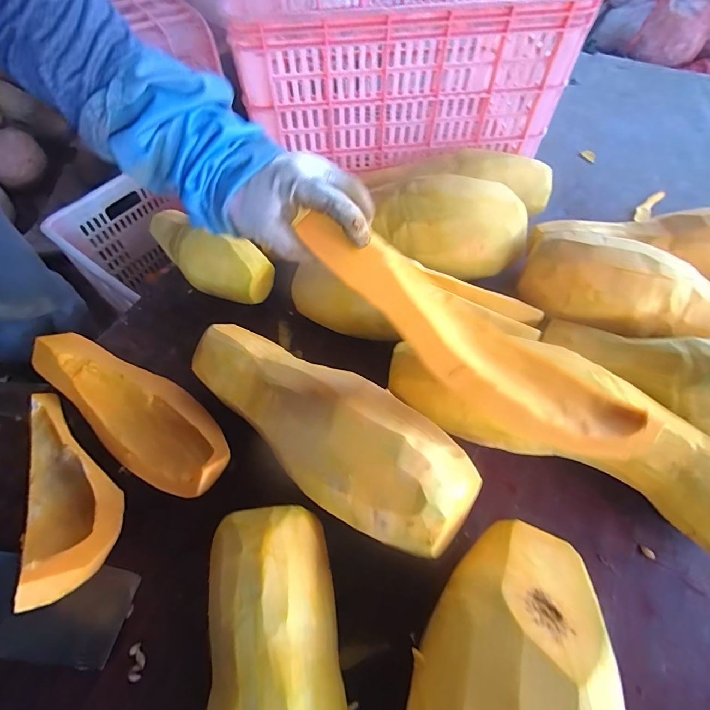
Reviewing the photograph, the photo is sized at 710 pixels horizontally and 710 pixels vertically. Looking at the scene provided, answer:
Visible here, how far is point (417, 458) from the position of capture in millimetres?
320

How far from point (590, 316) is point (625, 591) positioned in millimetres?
300

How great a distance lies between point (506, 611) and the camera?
27.9cm

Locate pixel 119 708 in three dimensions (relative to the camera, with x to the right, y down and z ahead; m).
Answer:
(-0.215, 0.323, 0.354)

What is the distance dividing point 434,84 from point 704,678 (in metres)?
0.751

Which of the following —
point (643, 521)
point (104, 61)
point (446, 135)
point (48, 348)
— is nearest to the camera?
point (104, 61)

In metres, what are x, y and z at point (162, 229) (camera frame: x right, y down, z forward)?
(-0.303, -0.198, 0.610)

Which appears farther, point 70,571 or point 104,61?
point 70,571

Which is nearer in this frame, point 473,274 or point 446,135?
point 473,274

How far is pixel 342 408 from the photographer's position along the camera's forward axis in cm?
35.0

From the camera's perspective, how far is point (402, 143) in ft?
2.126

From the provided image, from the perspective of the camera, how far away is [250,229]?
0.347m

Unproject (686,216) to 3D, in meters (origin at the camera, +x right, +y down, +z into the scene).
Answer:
(0.471, -0.197, 0.551)

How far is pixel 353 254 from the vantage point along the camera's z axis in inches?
13.80

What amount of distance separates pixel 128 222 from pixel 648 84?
4.266 feet

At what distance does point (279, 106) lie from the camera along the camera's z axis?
0.571m

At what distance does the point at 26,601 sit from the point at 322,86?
67.8cm

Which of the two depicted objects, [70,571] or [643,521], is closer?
[70,571]

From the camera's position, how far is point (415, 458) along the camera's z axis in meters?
0.320

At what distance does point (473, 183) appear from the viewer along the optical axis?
1.708 feet

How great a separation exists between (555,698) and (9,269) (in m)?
0.674

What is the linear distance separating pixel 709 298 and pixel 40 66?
2.226 feet

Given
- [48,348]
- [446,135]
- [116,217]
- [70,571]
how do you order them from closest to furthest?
1. [70,571]
2. [48,348]
3. [446,135]
4. [116,217]
